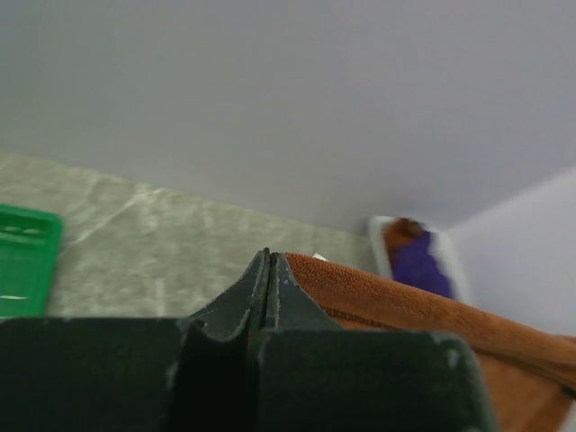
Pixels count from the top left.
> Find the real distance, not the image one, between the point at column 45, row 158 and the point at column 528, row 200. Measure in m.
Best guess: 0.913 m.
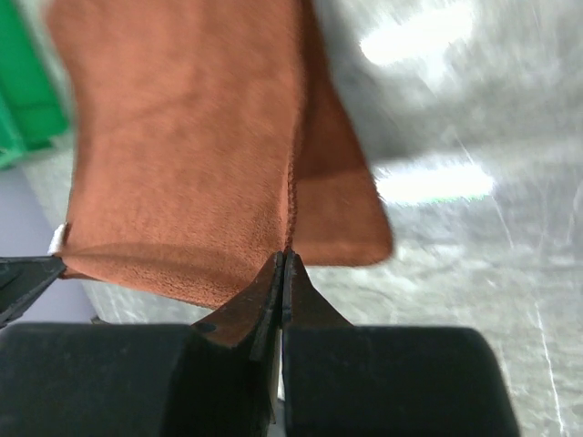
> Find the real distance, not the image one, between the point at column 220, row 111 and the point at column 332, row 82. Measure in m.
Best guess: 0.087 m.
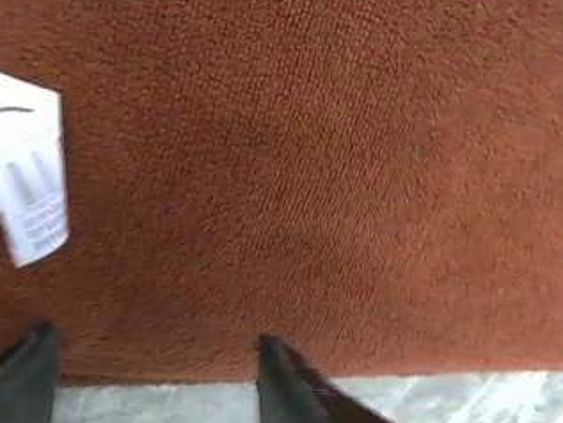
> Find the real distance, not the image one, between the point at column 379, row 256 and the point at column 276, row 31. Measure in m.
Best guess: 0.064 m.
